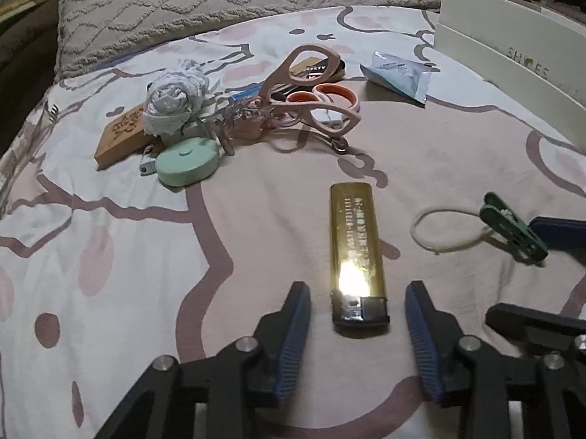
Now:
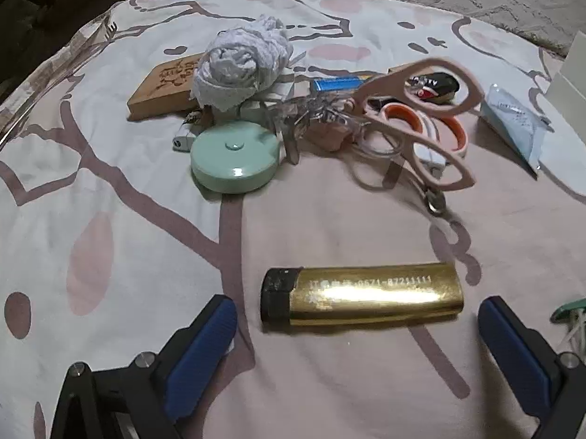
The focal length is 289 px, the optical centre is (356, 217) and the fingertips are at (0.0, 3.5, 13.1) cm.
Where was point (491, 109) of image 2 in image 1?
[372, 71]
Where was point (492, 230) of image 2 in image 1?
[390, 149]
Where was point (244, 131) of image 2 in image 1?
[190, 143]
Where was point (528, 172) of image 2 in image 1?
[416, 105]
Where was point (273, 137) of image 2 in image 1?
[211, 140]
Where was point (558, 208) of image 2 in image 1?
[449, 121]
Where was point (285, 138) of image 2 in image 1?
[220, 139]
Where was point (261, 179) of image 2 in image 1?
[210, 167]
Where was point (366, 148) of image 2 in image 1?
[280, 127]
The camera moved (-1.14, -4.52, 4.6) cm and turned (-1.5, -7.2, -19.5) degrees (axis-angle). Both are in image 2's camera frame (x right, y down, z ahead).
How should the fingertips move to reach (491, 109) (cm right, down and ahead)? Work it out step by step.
Same point in image 1: (372, 71)
Lens distortion: too large to triangulate
Depth: about 17.6 cm
Right of the camera: about 9.5 cm
Down from the camera: about -7.5 cm
Offset = (right, down, depth) - fingertips = (9.5, -7.5, 17.6) - (0.0, 3.5, 13.1) = (9.5, -11.0, 4.5) cm
If I closed now, would that point be between the fingertips? no
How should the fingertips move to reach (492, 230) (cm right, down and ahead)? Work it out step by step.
Same point in image 1: (390, 149)
Lens distortion: small
Without the rotation = (390, 149) rotated by (1.5, 7.2, 19.5) degrees = (450, 161)
Shift in y = 161 - 230 = -69 px
Pixels from centre = 161 - 217 = -56 px
Depth = (focal length * move down - pixels from centre * move ahead) / shift = (289 * (-4.52) - (-56) * 4.6) / (-69) = (-1306.28 - (-257.6)) / (-69) = -1048.68 / (-69) = 15.2 cm
Right of the camera: about 7.8 cm
Down from the camera: about 0.7 cm
Offset = (right, down, depth) - fingertips = (7.8, 0.7, 15.2) - (0.0, 3.5, 13.1) = (7.8, -2.8, 2.1) cm
If I closed now, would that point be between the fingertips? no
